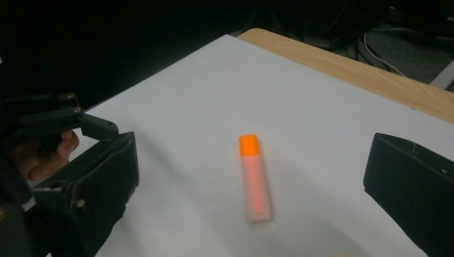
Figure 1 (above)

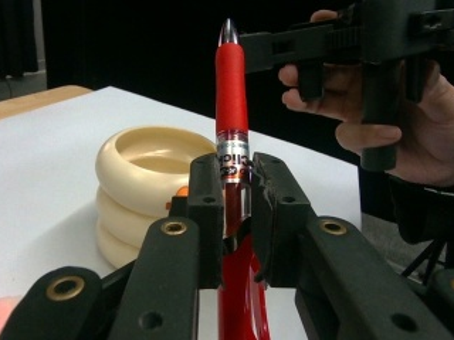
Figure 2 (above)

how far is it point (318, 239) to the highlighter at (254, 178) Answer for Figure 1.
approx. 9cm
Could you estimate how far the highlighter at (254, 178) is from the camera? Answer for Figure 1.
approx. 27cm
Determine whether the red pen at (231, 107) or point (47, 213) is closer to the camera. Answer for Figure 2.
the red pen at (231, 107)
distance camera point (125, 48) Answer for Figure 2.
approx. 125cm
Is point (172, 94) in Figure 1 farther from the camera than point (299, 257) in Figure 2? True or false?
true
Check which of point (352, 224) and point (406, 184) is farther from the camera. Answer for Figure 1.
point (352, 224)
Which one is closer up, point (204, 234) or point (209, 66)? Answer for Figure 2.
point (204, 234)
